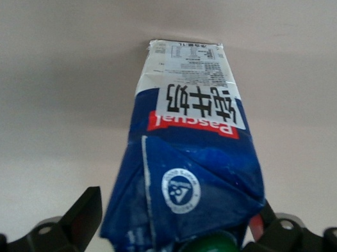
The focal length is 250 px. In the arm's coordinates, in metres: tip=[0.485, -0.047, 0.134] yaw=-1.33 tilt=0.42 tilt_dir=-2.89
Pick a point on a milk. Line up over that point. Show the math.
Milk: at (189, 156)
Going straight down, the gripper lands at: (178, 91)
Gap right in the image ≈ 0.010 m
Gap up in the image ≈ 0.054 m, after correcting for the viewing angle (in raw pixels, the point is below the landing spot)
Image right, in the arm's axes = (cos(yaw), sin(yaw)) = (cos(-1.33), sin(-1.33)) = (0.238, -0.971)
Image up, in the arm's axes = (-sin(yaw), cos(yaw)) = (0.971, 0.238)
Move = gap right * image right + gap up * image up = 0.010 * (0.238, -0.971) + 0.054 * (0.971, 0.238) = (0.055, 0.003) m
Target = tip + move = (0.485, -0.047) + (0.055, 0.003) = (0.540, -0.044) m
Distance to move = sqrt(0.055^2 + 0.003^2) = 0.055 m
Lined up already (within 0.02 m)? 0.055 >= 0.02, so no
